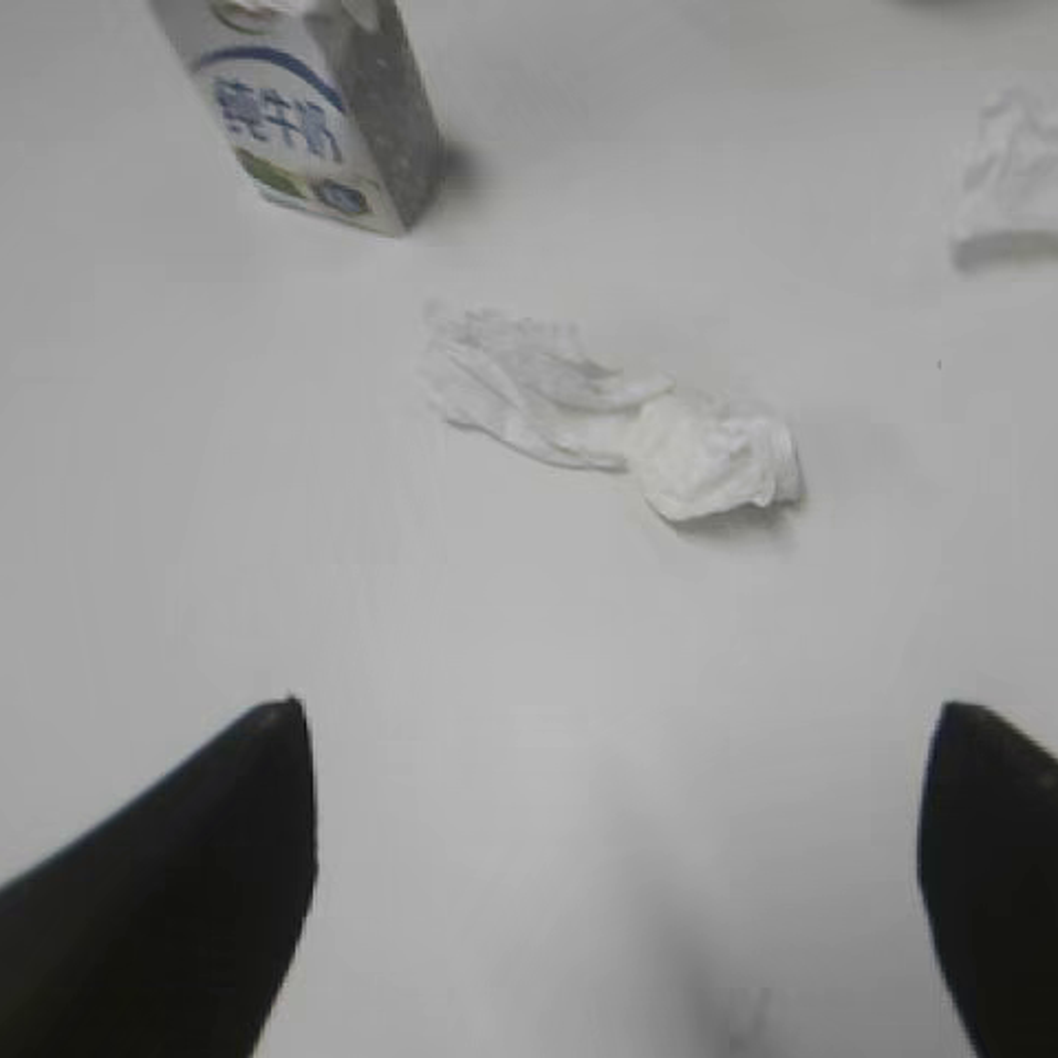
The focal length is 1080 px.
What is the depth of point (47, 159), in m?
0.394
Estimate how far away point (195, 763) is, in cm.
10.2
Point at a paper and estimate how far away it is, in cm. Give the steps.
Pixel: (516, 380)
Opposite edges: (429, 342), (796, 499)
Apparent size = √((796 - 429)² + (499 - 342)²) = 399 px
Physical size ≈ 12.8 cm
Distance = focal length · physical size / apparent size = 1080 · 12.8 / 399 = 34.6 cm
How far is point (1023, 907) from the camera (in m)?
0.094
